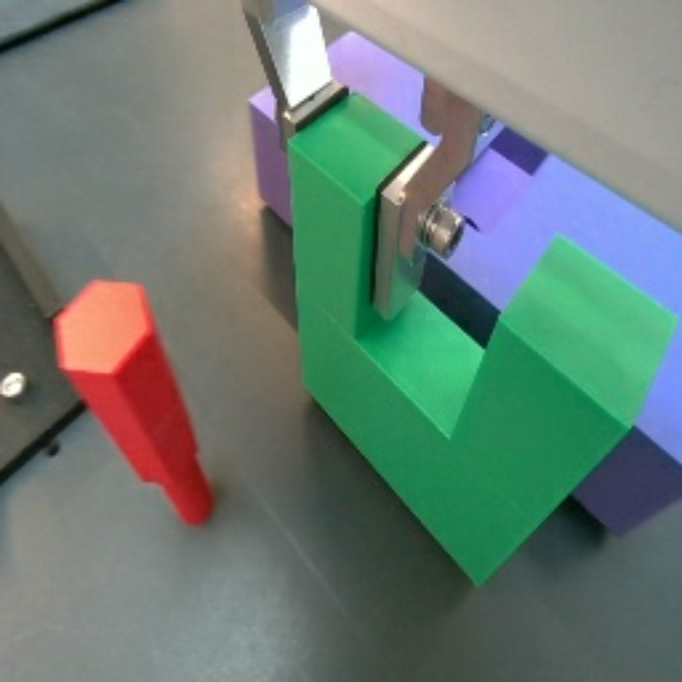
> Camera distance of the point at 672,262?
0.180 m
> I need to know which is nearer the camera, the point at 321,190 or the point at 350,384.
The point at 321,190
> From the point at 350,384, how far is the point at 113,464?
0.111 m
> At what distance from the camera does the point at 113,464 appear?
0.186 m
